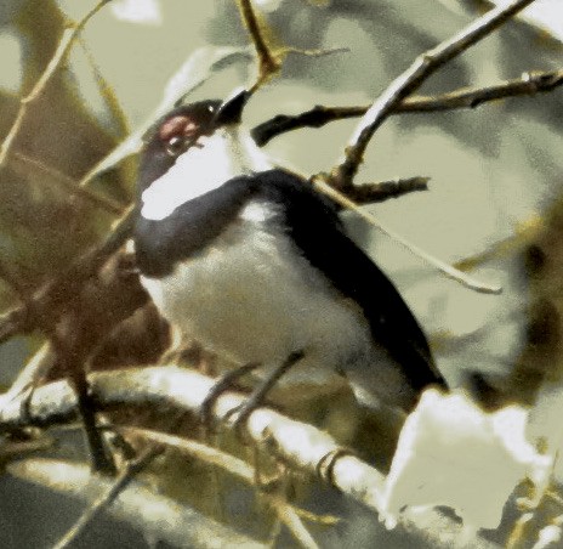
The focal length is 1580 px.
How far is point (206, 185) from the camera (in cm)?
33.5
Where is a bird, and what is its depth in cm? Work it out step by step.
Location: (267, 262)
Endpoints: (143, 143), (413, 406)
Apparent span = sqrt((413 - 143)^2 + (406 - 143)^2) = 377 px
Physical span ≈ 7.8 cm
Distance from the camera = focal length * physical span / apparent span = 1580 * 7.8 / 377 = 32.7 cm
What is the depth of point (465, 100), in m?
0.34
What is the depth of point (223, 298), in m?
0.33
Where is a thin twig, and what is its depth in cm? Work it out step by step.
Location: (405, 242)
Endpoints: (313, 181), (498, 293)
Apparent span = sqrt((498 - 313)^2 + (293 - 181)^2) = 216 px
Physical span ≈ 4.5 cm
Distance from the camera = focal length * physical span / apparent span = 1580 * 4.5 / 216 = 32.9 cm
